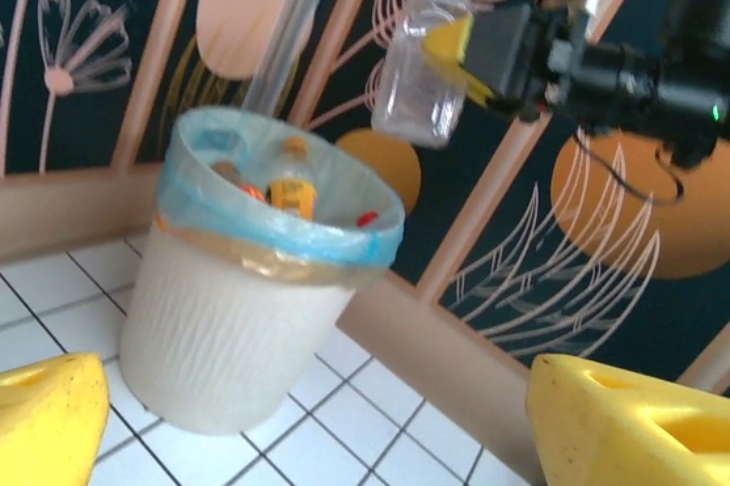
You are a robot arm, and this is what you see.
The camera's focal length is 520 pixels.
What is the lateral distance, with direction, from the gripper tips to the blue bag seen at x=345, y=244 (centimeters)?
right: 2.9 cm
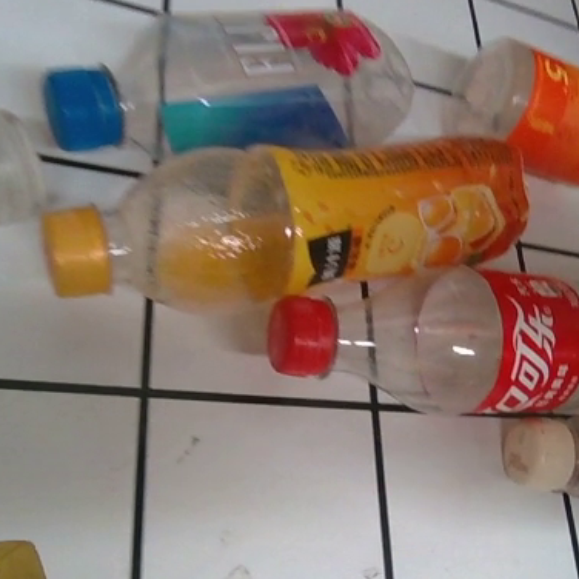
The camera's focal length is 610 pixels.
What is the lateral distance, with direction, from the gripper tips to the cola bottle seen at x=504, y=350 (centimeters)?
right: 7.0 cm
